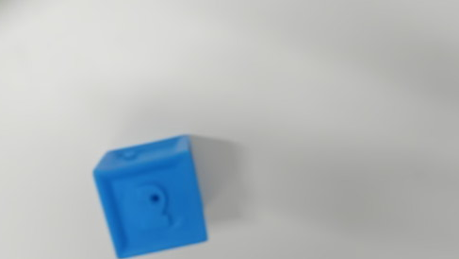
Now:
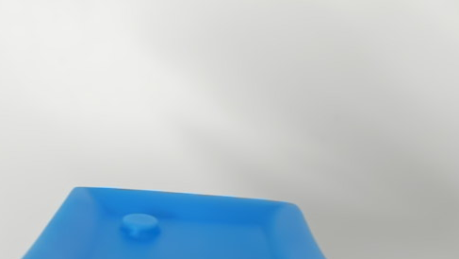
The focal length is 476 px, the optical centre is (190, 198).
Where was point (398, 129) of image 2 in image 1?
[287, 69]
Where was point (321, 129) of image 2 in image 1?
[228, 89]
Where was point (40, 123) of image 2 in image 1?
[22, 153]
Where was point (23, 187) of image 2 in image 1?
[25, 204]
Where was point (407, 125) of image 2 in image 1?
[293, 63]
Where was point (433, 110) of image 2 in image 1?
[308, 45]
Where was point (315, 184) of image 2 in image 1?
[239, 132]
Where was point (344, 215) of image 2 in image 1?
[271, 148]
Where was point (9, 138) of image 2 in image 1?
[4, 171]
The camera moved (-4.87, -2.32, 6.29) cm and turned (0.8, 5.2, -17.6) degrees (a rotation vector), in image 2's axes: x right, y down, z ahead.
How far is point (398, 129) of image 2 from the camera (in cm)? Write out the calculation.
Match in image 1: (287, 69)
Lens distortion: small
With the camera's turn undone = (287, 69) rotated by (-0.8, -5.2, 17.6) degrees = (276, 106)
Shift in x = 276 - 398 = -122 px
Pixels from centre = 276 - 190 = 86 px
Depth = (focal length * move right - pixels from centre * move ahead) / shift = (476 * (-4.87) - 86 * 6.29) / (-122) = (-2318.12 - 540.94) / (-122) = -2859.06 / (-122) = 23.4 cm
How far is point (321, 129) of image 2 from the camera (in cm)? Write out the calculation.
Match in image 1: (228, 89)
Lens distortion: small
With the camera's turn undone = (228, 89) rotated by (-0.8, -5.2, 17.6) degrees = (215, 106)
Shift in x = 215 - 321 = -106 px
Pixels from centre = 215 - 190 = 25 px
Depth = (focal length * move right - pixels from centre * move ahead) / shift = (476 * (-4.87) - 25 * 6.29) / (-106) = (-2318.12 - 157.25) / (-106) = -2475.37 / (-106) = 23.4 cm
